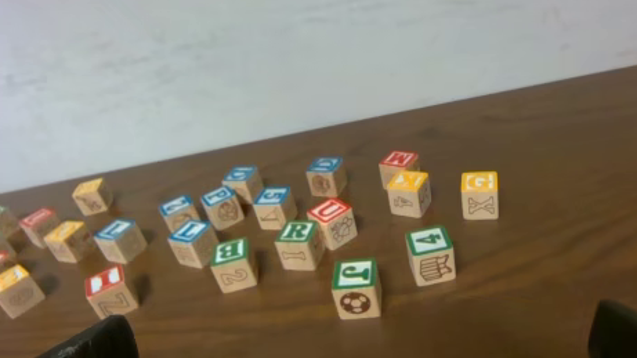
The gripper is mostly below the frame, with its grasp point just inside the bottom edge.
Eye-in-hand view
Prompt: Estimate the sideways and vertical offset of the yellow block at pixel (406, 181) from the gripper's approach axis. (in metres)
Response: right 0.048 metres and down 0.093 metres

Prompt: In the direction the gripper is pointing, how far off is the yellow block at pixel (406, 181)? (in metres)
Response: 0.300 metres

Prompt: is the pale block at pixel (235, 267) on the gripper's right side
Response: nope

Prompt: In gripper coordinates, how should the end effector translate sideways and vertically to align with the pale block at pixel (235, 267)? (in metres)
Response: left 0.095 metres and down 0.137 metres

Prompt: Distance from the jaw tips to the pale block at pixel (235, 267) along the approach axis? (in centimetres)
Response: 22.8 centimetres

